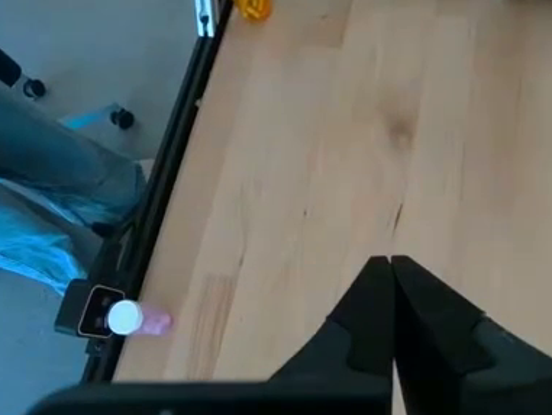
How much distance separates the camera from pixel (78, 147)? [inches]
47.2 in
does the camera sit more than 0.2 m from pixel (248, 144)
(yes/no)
yes
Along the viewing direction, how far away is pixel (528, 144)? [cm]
41.0 cm
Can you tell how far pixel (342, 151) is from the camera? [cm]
46.6 cm
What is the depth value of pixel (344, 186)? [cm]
45.3 cm
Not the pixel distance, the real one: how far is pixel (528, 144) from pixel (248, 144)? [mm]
280 mm
